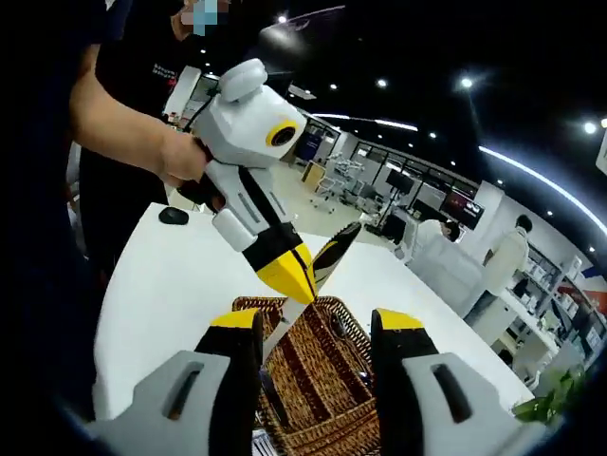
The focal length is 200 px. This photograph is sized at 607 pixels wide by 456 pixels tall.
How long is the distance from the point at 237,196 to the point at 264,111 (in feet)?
0.20

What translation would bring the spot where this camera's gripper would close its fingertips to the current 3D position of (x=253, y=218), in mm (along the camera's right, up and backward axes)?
(-55, 58, -10)

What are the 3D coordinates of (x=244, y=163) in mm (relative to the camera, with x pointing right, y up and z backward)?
(-56, 47, -149)

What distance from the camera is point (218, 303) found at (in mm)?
341

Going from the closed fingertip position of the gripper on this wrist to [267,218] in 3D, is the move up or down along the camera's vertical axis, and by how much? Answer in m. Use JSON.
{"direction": "up", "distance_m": 0.059}

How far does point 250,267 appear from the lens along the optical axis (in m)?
0.49

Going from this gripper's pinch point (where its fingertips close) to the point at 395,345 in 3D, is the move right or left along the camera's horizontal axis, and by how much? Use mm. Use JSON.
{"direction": "right", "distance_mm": 22}

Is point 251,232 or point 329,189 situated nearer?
point 251,232

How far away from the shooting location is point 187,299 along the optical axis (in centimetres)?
30.7

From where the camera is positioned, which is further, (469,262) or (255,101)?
(469,262)

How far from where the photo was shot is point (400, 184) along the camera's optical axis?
386.9 centimetres

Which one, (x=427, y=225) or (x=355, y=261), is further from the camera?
(x=427, y=225)

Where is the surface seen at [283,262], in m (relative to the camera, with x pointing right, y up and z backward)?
(-0.022, -0.028, -0.135)

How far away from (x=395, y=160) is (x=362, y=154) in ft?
3.38

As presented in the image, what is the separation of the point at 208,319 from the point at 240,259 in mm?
220

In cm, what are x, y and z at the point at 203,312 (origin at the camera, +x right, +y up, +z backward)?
(-20.7, -16.7, -30.4)

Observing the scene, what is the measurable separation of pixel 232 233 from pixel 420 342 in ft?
0.41

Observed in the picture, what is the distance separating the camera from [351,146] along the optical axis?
5911 mm

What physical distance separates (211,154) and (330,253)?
0.12 metres

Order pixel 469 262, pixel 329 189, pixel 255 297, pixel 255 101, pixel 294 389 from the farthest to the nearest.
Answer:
pixel 329 189, pixel 469 262, pixel 255 297, pixel 294 389, pixel 255 101

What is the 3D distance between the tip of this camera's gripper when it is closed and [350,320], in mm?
328

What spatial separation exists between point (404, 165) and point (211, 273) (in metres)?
6.07

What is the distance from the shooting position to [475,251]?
3340 millimetres

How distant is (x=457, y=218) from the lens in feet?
7.50

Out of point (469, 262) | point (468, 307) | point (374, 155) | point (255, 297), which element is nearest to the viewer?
point (255, 297)

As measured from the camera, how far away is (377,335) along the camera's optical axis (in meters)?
0.08

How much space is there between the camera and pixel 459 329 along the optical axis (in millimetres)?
571
